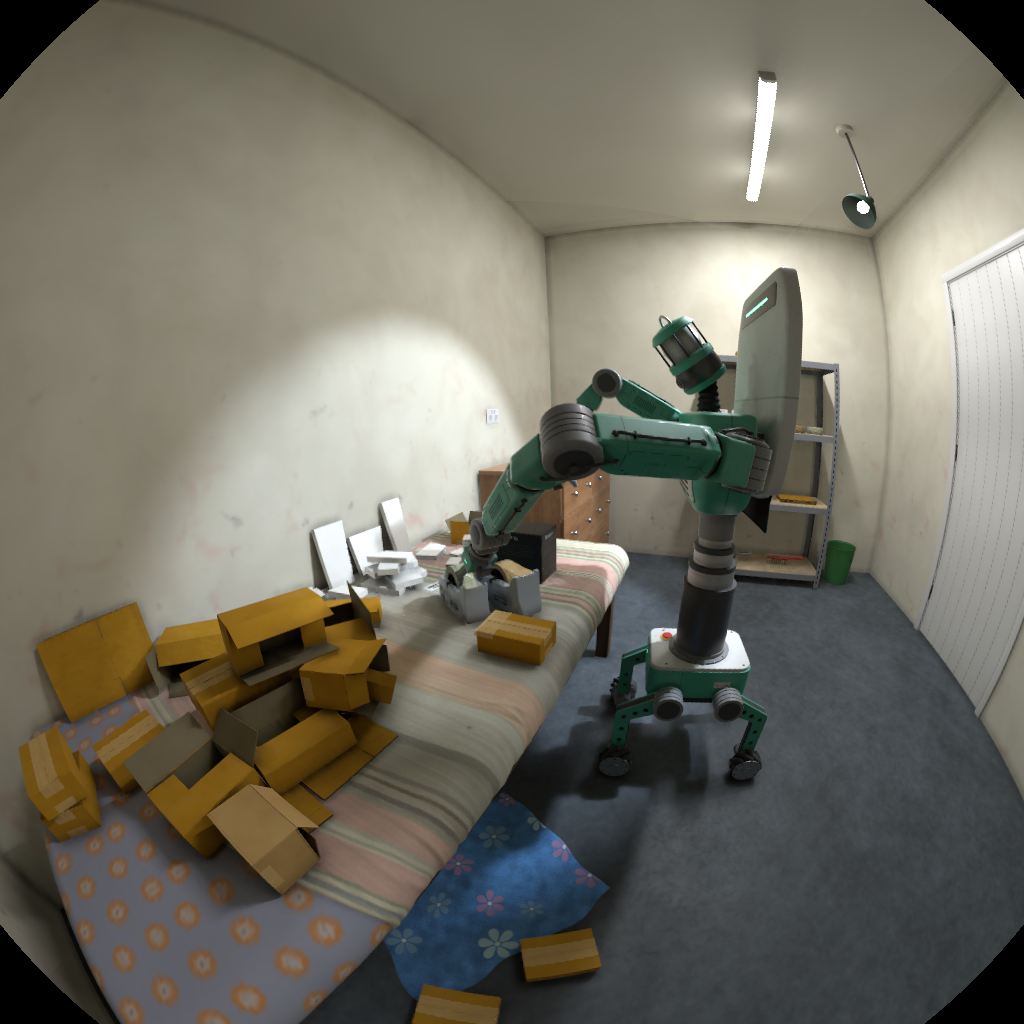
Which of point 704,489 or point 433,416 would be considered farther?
point 433,416

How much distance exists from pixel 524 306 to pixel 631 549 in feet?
6.681

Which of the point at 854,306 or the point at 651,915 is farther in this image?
the point at 854,306

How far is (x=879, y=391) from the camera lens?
1.917 meters

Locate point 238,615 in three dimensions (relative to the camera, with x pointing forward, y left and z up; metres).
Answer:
(0.563, 0.478, -0.181)

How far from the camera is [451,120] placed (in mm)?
1238

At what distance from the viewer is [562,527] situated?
2.028 m

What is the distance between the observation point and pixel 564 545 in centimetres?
166.1

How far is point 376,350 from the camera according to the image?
139.5cm

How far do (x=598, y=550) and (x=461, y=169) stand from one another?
220.9 cm

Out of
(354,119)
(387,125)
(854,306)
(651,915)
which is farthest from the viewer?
(854,306)

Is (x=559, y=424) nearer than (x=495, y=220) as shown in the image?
Yes

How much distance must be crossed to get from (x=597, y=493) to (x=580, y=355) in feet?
3.726

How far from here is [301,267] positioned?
1.009m

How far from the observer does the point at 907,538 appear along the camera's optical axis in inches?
65.73

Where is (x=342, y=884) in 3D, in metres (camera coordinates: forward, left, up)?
(0.321, 0.222, -0.489)

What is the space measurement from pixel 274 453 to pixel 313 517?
10.35 inches

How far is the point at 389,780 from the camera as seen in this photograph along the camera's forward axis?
522 millimetres

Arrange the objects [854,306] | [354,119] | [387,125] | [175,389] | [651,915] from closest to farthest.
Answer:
[651,915], [175,389], [354,119], [387,125], [854,306]

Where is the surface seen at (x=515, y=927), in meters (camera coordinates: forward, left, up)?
(0.567, -0.008, -0.985)

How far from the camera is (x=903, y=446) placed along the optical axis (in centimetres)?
174.0

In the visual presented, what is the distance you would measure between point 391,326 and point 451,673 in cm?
132.6

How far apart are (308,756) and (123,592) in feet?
2.217
